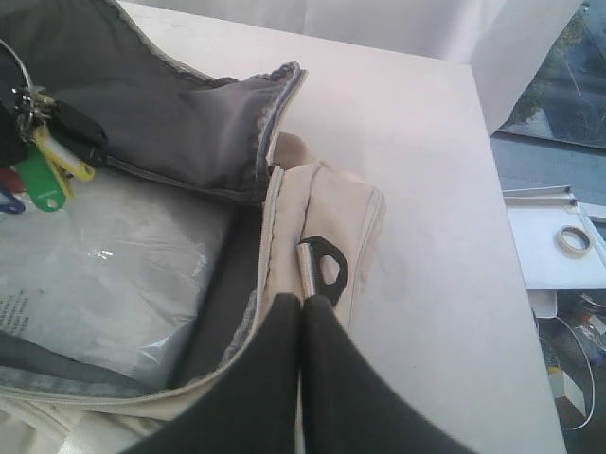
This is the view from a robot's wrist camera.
> Do you have the bag in sight?
yes
> Point to any key tags, then give the depth in meters.
x=43, y=161, 0.32 m
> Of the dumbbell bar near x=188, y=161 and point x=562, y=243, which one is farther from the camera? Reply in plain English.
I can't spot any dumbbell bar.
> Does point x=478, y=280 sit beyond the 0.64 m mark from the camera?
no
> What distance is the tape roll near x=574, y=239 from the camera at? A rough figure will do. Reply in plain English.
That's 1.29 m.
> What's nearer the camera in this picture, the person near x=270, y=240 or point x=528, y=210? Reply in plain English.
I don't see any person in this image.
